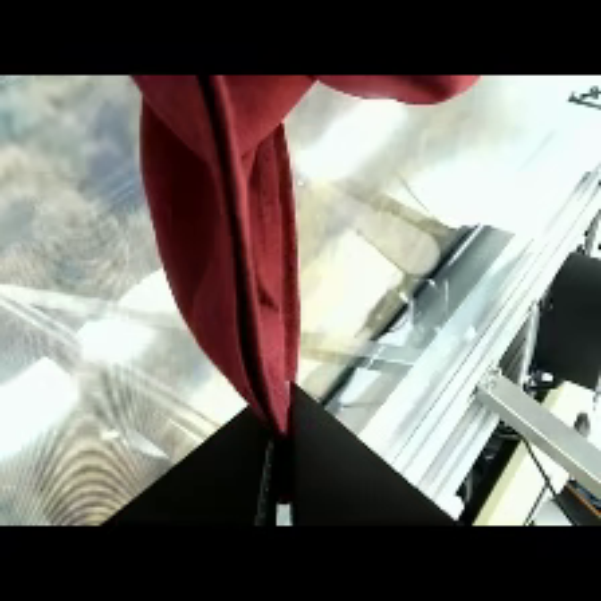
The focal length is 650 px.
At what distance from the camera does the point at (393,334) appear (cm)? It's 46.8 centimeters away.
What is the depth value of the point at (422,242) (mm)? Looks like 456 millimeters.
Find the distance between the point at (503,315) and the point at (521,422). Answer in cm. I'd say 10.7 centimeters.
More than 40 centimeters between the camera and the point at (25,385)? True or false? False
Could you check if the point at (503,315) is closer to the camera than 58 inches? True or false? True
